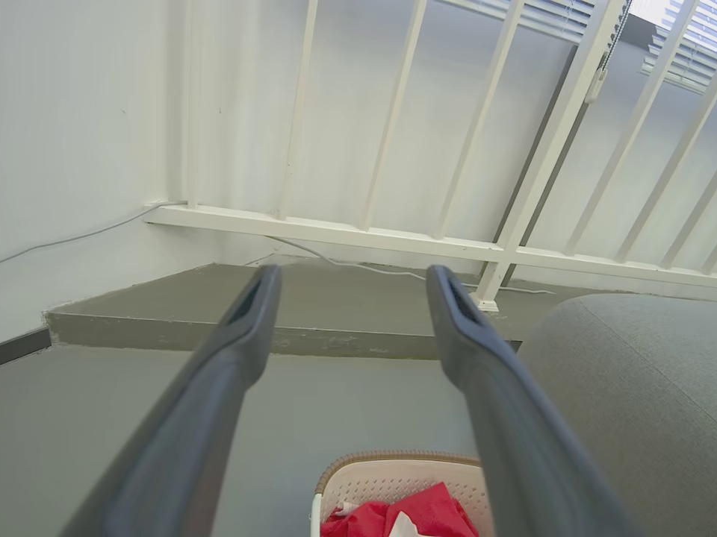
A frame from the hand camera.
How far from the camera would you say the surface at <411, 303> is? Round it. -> 96 cm
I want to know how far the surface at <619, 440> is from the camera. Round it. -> 50 cm
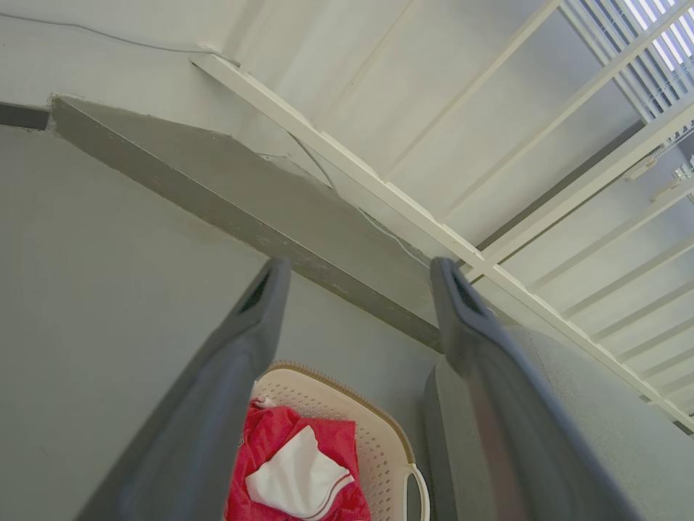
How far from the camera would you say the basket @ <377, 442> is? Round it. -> 55 cm
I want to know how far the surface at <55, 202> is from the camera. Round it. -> 55 cm
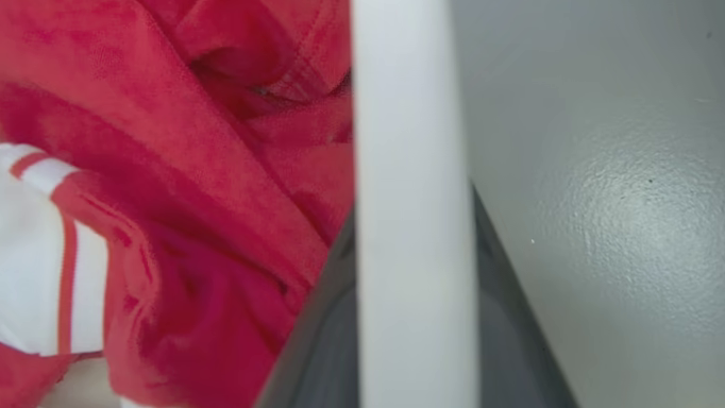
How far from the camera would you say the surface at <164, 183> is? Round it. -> 15 cm
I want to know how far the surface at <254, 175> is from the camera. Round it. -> 15 cm
